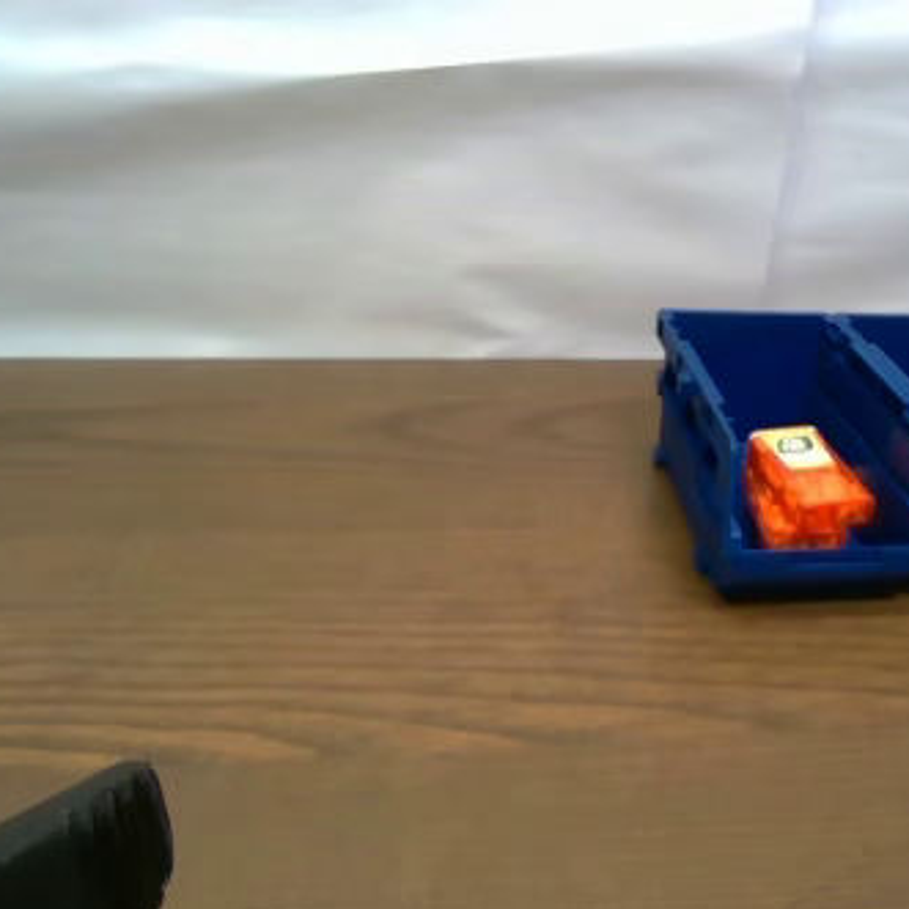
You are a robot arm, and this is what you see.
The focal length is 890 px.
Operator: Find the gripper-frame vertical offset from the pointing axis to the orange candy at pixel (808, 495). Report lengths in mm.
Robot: down: 103
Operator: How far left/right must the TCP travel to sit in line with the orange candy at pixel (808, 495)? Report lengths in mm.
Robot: right: 83
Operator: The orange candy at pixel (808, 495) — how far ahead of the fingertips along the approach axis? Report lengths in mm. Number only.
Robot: 291
